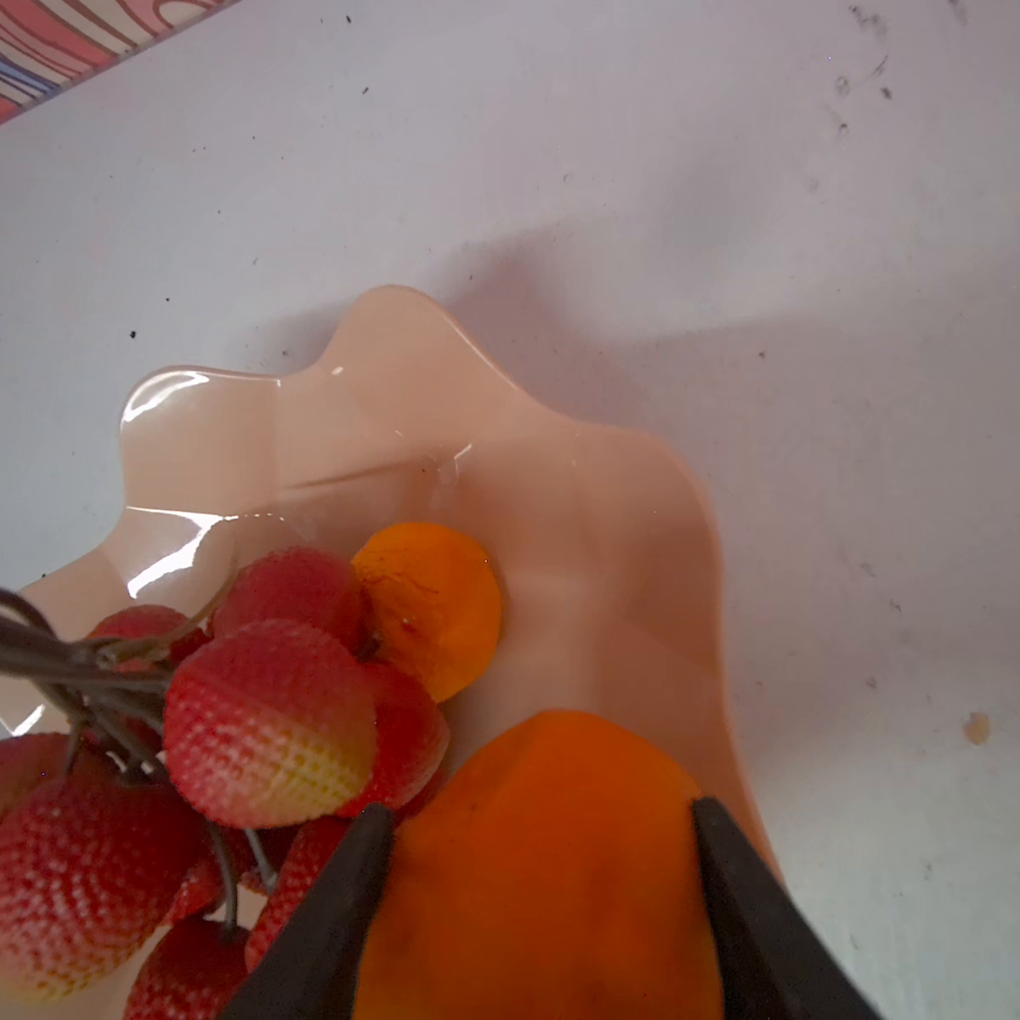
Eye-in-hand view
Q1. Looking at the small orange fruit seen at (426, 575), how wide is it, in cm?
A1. It measures about 4.1 cm.

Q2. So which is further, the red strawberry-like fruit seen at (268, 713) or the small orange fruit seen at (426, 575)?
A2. The small orange fruit sits farther back.

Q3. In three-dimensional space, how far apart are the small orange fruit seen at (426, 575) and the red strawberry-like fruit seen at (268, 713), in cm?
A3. Close to 6.8 cm.

